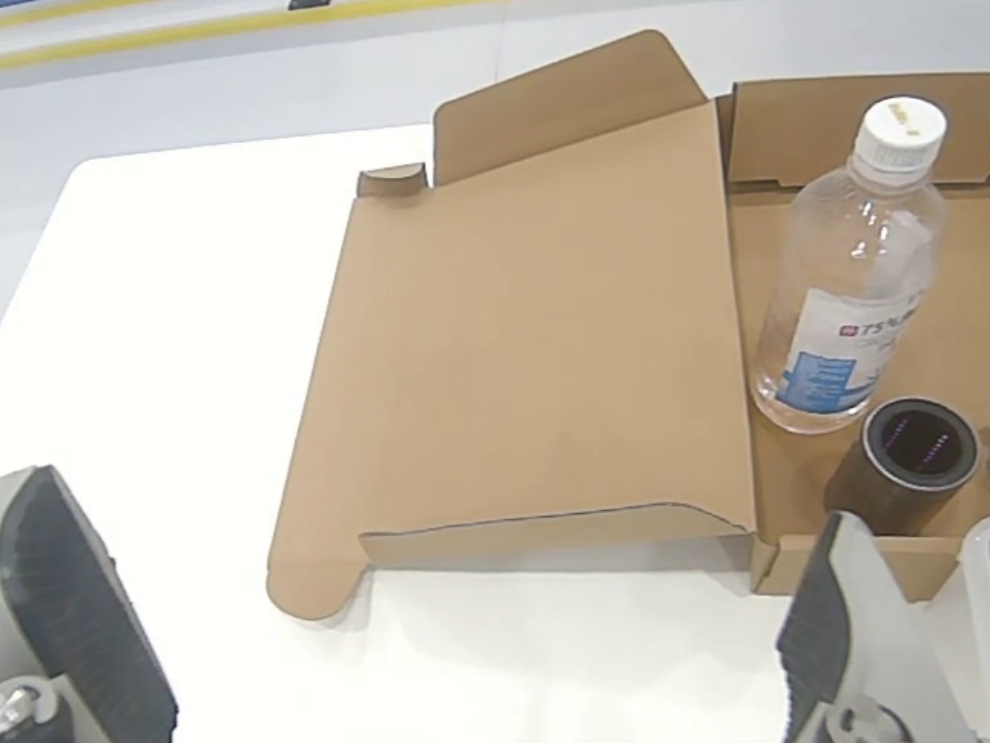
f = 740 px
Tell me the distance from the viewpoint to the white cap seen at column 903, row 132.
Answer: 10.7 inches or so.
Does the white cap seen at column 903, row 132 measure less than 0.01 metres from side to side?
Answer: No.
